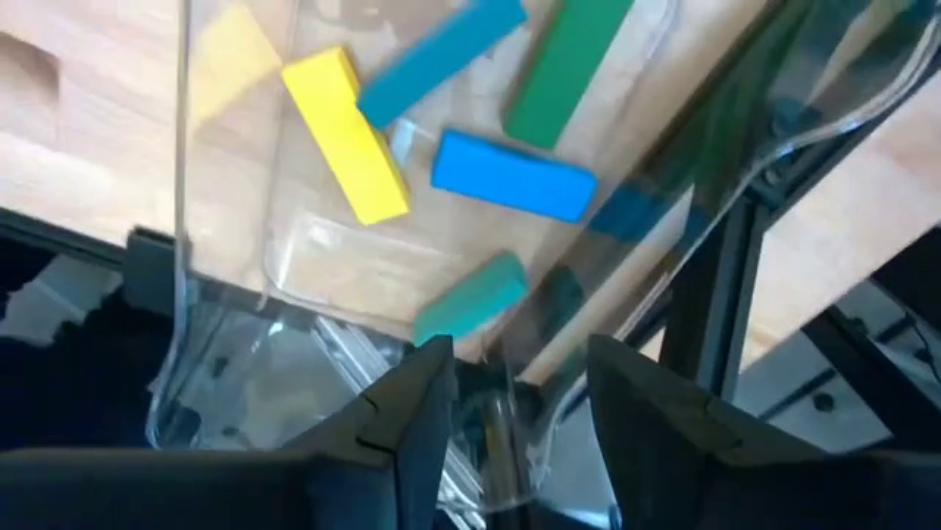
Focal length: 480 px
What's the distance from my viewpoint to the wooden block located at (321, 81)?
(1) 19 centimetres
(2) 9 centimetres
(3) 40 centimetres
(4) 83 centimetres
1

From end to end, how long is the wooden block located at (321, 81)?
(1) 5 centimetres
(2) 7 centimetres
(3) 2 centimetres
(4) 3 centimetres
2

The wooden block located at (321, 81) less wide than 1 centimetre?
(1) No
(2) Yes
1

